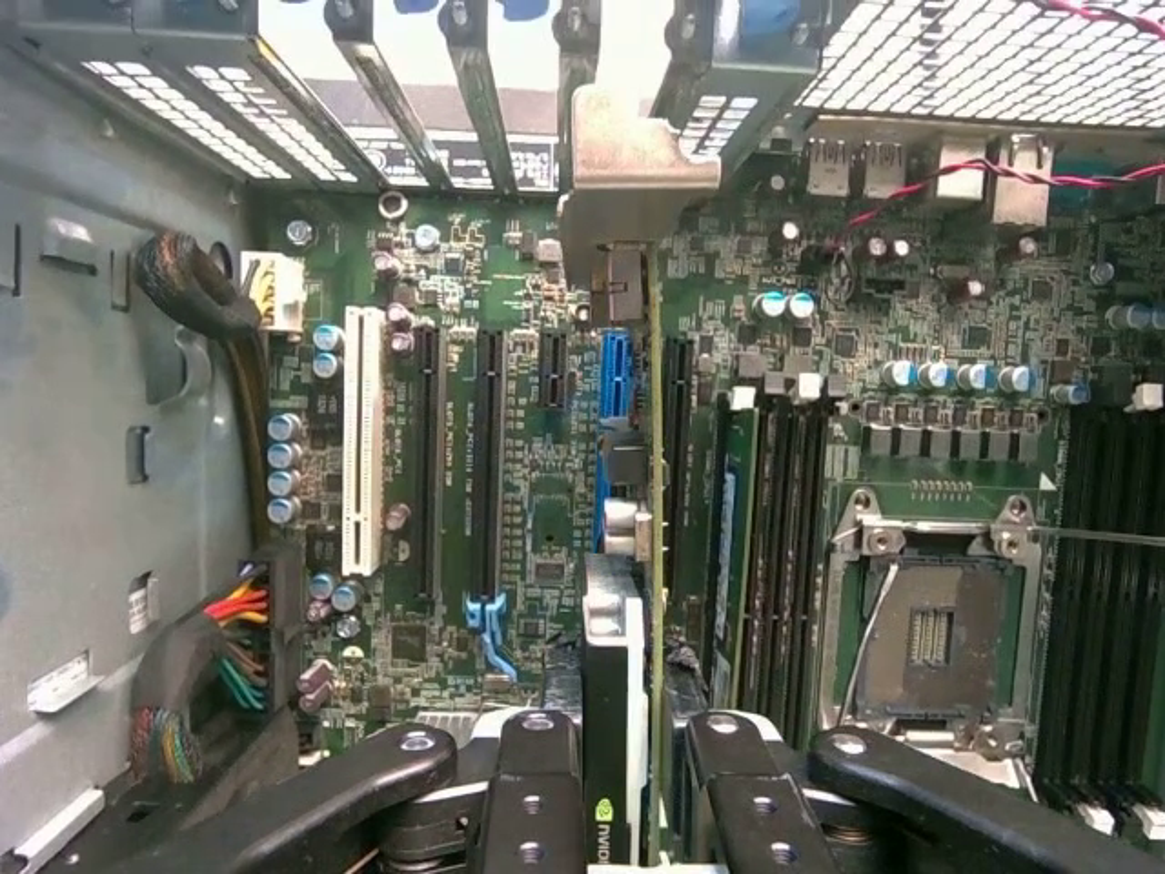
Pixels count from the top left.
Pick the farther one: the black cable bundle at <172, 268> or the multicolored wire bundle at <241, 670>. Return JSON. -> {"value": "multicolored wire bundle"}
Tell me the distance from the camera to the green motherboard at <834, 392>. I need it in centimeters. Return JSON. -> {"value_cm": 22.4}
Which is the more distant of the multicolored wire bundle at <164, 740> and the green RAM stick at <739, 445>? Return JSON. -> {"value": "green RAM stick"}
